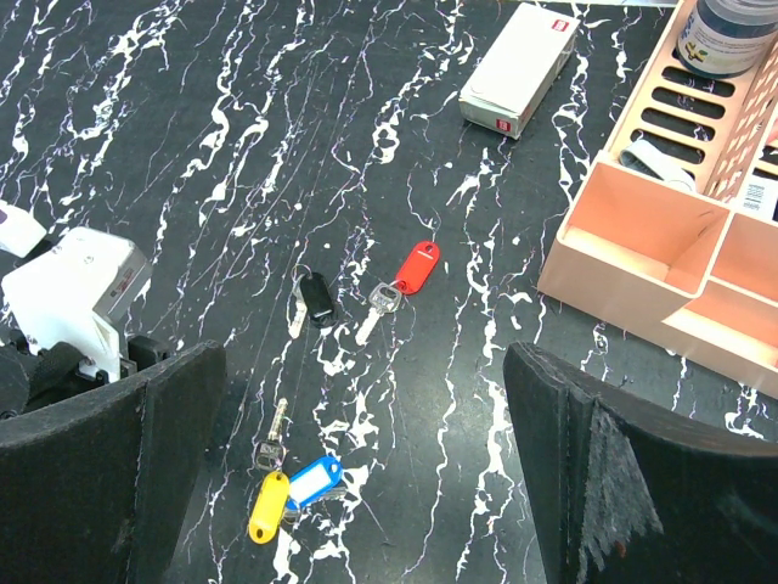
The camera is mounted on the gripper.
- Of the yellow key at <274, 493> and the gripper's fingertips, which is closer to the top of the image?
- The gripper's fingertips
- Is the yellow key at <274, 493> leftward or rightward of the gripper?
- Left
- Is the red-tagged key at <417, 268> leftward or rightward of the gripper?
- Right
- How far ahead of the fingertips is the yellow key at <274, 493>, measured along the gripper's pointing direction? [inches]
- 1.1 inches
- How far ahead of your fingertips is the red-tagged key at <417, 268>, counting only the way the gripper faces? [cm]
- 17.8 centimetres
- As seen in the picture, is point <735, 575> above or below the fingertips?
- Below
